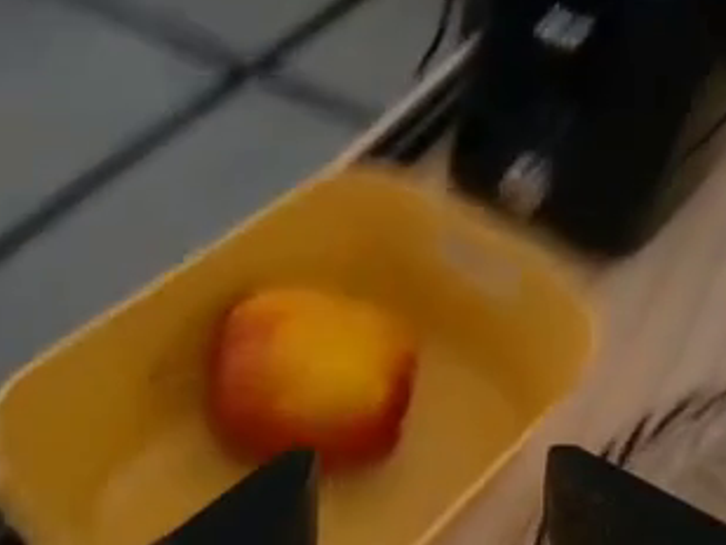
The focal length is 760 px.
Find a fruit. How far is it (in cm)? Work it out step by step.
Position in the image: (306, 372)
Opposite edges: (209, 366), (412, 391)
Size in pixels = √((412 - 209)² + (391 - 366)²) = 205 px
Real size ≈ 7.9 cm
Depth = focal length · real size / size in pixels = 760 · 7.9 / 205 = 29.3 cm
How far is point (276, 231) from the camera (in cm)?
32.2
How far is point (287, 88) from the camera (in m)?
1.89
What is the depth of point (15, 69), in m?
1.90
